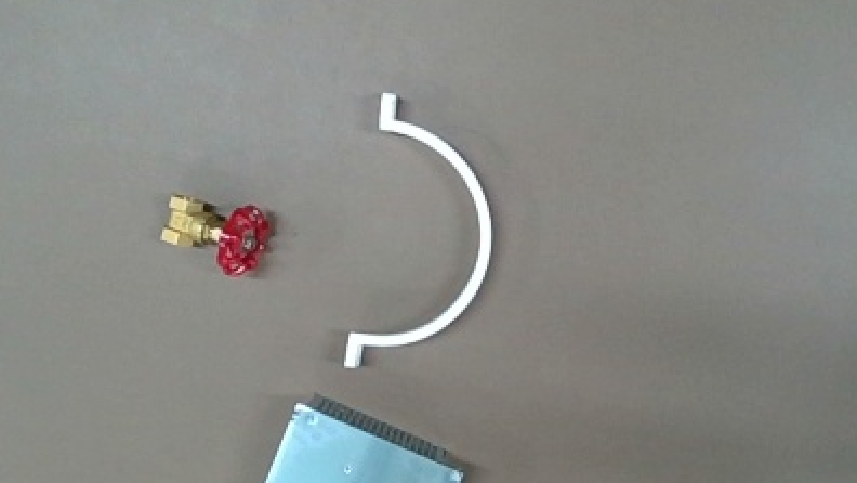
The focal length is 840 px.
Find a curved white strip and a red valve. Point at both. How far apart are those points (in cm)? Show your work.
Curved white strip: pixel (392, 124), depth ≈ 59.6 cm
Red valve: pixel (243, 239), depth ≈ 58.9 cm
Gap in the image plane ≈ 13.3 cm
Depth gap = 59.6 − 58.9 = 0.7 cm
Total distance = √(gap in the image plane² + depth gap²) = √(13.3² + 0.7²) = 13.3 cm
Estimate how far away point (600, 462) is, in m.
0.634
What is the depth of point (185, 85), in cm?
61.3
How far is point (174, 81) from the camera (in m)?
0.612
